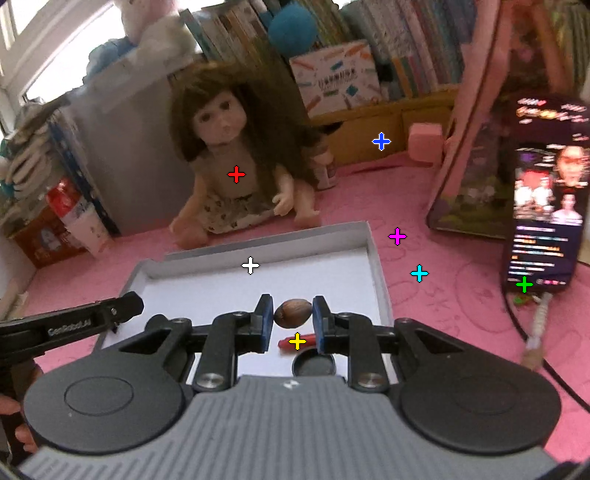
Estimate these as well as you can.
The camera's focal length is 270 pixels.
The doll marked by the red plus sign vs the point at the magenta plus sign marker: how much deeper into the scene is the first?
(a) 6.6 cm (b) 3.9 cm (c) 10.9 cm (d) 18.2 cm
a

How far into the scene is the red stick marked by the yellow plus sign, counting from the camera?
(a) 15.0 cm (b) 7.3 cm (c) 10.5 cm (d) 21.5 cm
d

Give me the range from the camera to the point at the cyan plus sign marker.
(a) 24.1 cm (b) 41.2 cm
a

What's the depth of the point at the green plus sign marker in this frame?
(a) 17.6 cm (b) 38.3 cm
a

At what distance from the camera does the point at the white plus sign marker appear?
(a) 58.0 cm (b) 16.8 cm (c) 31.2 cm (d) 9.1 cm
c

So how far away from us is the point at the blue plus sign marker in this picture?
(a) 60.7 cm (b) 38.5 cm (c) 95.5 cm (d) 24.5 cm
b

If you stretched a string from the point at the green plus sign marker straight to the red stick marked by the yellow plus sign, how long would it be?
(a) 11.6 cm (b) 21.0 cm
b

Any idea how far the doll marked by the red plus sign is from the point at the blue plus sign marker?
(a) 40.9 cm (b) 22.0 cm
b

